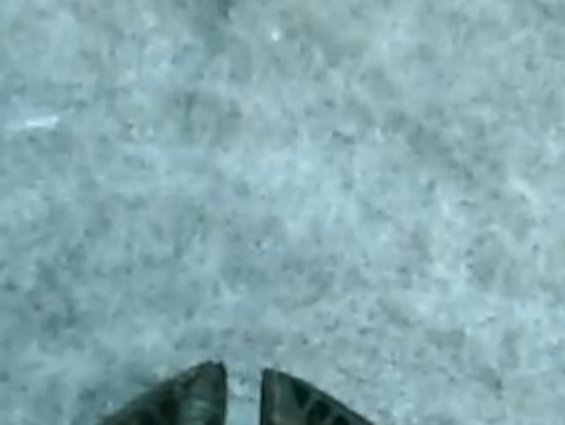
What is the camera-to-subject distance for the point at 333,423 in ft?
0.36

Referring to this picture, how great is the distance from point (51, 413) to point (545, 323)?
0.07 meters

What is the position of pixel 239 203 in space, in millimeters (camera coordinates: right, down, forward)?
(-6, -1, 136)

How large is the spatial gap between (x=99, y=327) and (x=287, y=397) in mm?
32

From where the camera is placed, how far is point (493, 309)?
137 mm

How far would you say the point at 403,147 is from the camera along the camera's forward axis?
5.46 inches

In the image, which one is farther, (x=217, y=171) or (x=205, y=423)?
(x=217, y=171)

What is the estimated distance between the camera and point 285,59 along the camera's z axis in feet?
0.46

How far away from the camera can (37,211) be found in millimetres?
134

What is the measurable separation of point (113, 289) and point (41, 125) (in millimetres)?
27

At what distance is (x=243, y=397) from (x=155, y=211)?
0.03 meters

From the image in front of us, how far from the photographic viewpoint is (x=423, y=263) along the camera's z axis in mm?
137

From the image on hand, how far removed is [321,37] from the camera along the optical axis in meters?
0.14

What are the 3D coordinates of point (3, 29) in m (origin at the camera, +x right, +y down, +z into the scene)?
(-0.042, -0.027, 0.138)

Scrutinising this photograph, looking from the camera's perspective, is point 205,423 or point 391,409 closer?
point 205,423

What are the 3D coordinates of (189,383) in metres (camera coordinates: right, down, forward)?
(-0.012, 0.022, 0.117)

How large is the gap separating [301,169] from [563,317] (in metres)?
0.05

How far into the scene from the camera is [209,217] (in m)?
0.14

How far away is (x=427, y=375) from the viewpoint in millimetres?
135

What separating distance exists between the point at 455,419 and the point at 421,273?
22 millimetres
